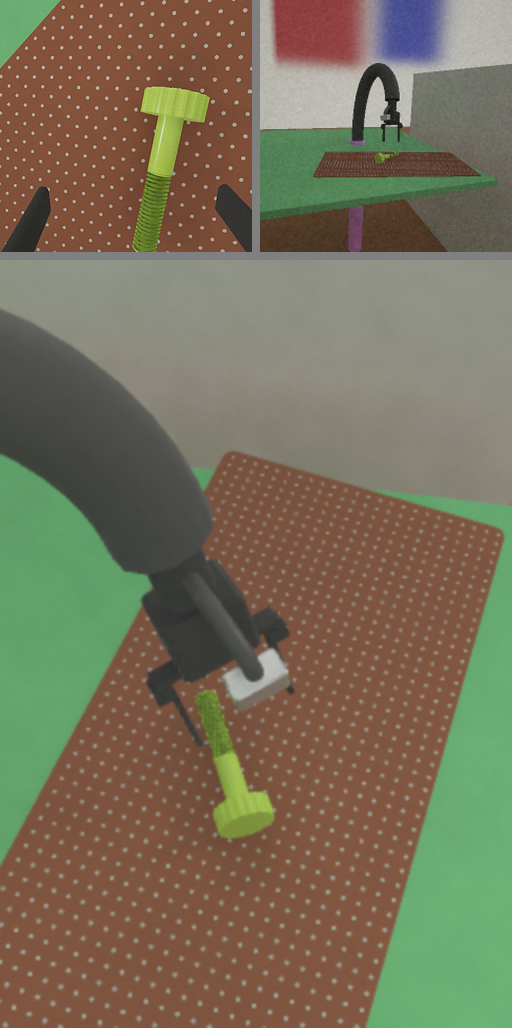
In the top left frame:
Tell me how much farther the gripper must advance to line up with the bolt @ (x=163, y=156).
The bolt @ (x=163, y=156): 6.0 cm.
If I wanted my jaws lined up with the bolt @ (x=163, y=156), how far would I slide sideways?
2.9 cm to the right, roughly.
